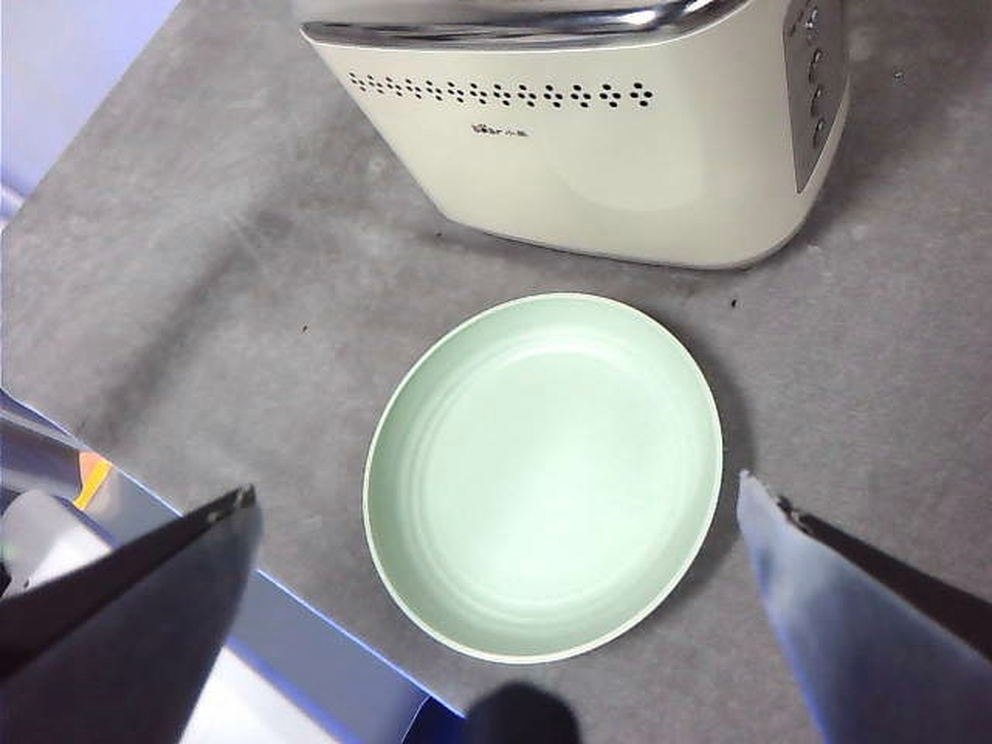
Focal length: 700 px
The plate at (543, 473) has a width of 19.7 cm.
